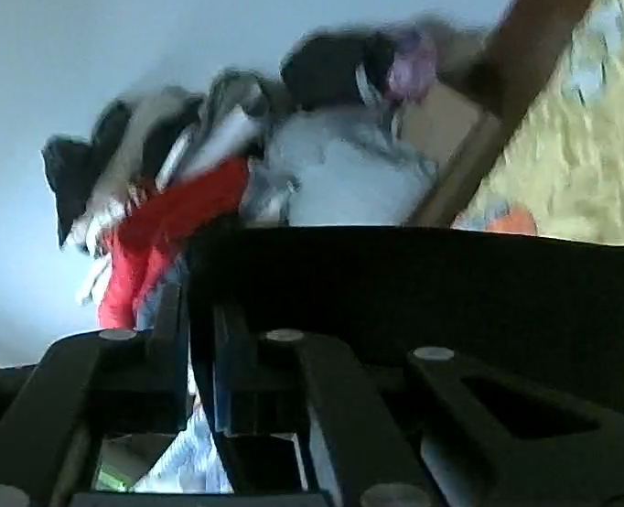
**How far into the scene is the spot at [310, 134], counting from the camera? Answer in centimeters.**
Approx. 204.9 cm

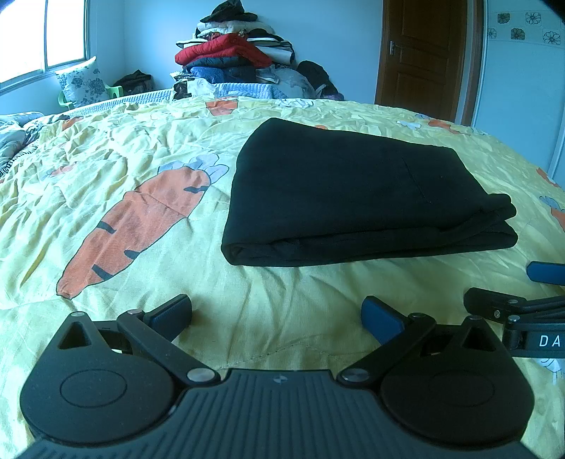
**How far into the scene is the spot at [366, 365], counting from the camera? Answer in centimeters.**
Approx. 6.4 cm

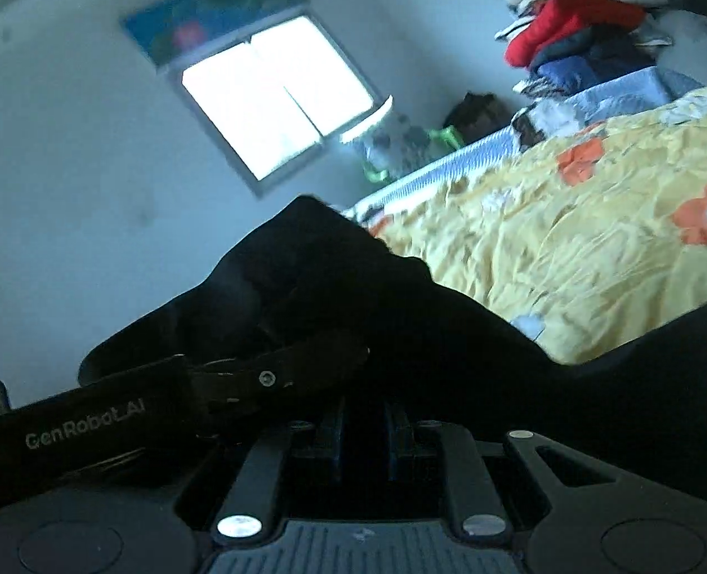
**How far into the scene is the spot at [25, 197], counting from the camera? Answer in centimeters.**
Approx. 168.4 cm

